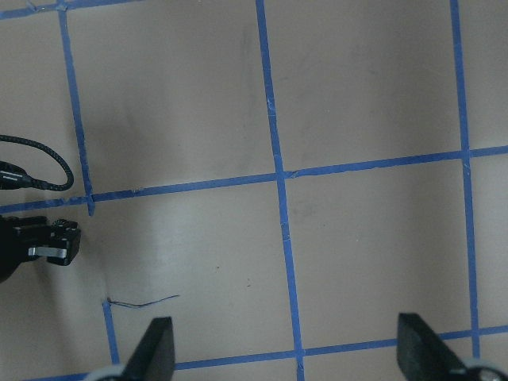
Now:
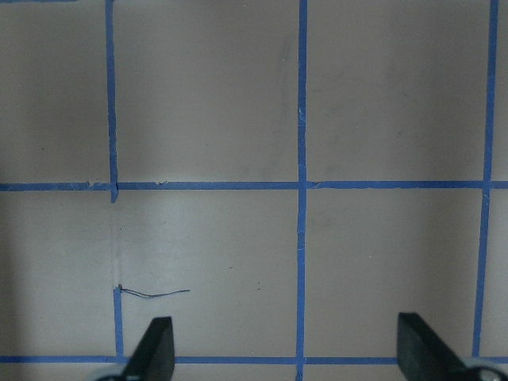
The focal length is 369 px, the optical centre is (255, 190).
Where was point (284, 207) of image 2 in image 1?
[264, 200]
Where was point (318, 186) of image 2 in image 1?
[296, 174]
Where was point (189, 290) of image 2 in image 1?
[178, 295]
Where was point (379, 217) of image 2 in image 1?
[361, 199]
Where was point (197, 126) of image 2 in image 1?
[166, 128]
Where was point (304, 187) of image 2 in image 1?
[282, 178]
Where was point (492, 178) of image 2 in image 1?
[470, 147]
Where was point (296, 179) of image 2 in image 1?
[273, 171]
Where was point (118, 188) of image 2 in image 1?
[94, 200]
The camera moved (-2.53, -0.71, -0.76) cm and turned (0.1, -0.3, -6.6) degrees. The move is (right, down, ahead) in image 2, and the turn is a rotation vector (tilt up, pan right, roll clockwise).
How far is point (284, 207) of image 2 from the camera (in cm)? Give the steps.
Match in image 1: (264, 200)
Lens distortion: small
Corrected for the turn = (264, 200) rotated by (-0.1, 0.3, 6.6) degrees = (265, 202)
Disparity in x = 265 − 284 = -19 px
Pixels from centre = 265 − 255 = 10 px
Depth = (focal length × move right − pixels from centre × move ahead) ÷ disparity = (369 × (-2.53) − 10 × (-0.76)) ÷ (-19) = (-933.57 − (-7.6)) ÷ (-19) = -925.97 ÷ (-19) = 48.7 cm
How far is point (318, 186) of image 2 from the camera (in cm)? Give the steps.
Match in image 1: (296, 174)
Lens distortion: small
Corrected for the turn = (296, 174) rotated by (-0.1, 0.3, 6.6) degrees = (299, 180)
Disparity in x = 299 − 318 = -19 px
Pixels from centre = 299 − 255 = 44 px
Depth = (focal length × move right − pixels from centre × move ahead) ÷ disparity = (369 × (-2.53) − 44 × (-0.76)) ÷ (-19) = (-933.57 − (-33.44)) ÷ (-19) = -900.13 ÷ (-19) = 47.4 cm
